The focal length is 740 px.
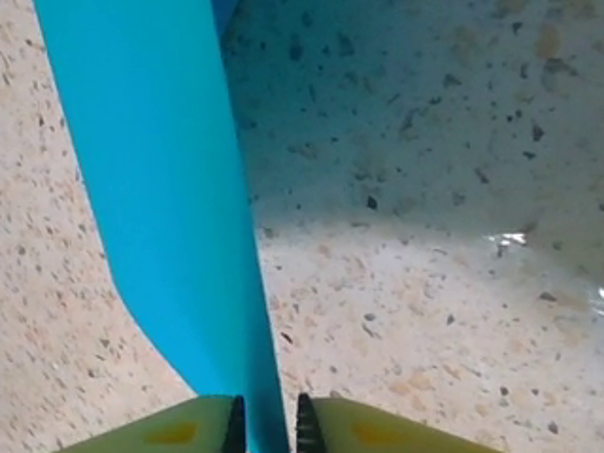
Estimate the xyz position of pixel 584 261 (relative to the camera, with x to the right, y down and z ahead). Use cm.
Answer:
(3.8, 0.4, 10.2)

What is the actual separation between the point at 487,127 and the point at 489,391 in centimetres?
4.4

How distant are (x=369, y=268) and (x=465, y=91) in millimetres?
37

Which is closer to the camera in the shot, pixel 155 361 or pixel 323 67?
pixel 323 67

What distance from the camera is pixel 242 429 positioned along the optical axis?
8.9 centimetres

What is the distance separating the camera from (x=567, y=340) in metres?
0.11

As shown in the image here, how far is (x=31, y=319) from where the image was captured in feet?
0.72

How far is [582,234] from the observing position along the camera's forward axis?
100 millimetres

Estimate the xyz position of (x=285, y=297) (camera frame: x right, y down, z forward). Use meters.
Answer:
(-0.003, 0.013, 0.143)

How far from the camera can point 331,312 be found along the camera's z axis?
0.448ft

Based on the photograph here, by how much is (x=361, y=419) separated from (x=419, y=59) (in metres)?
0.05

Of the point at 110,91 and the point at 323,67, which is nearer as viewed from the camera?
the point at 323,67

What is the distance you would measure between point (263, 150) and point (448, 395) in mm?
52

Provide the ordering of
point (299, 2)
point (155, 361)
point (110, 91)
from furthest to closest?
point (155, 361) → point (110, 91) → point (299, 2)

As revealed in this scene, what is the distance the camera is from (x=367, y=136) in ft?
0.38

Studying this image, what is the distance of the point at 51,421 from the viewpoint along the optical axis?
24.0 cm

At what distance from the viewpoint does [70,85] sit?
150 millimetres

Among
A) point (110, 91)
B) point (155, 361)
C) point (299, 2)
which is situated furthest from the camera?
point (155, 361)

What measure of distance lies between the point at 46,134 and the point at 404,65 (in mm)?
103

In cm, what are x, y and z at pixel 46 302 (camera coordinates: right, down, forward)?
(-7.3, 2.2, 20.9)

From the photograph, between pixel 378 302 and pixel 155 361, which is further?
pixel 155 361

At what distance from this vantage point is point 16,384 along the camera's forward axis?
247 millimetres

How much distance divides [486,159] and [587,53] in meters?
0.02
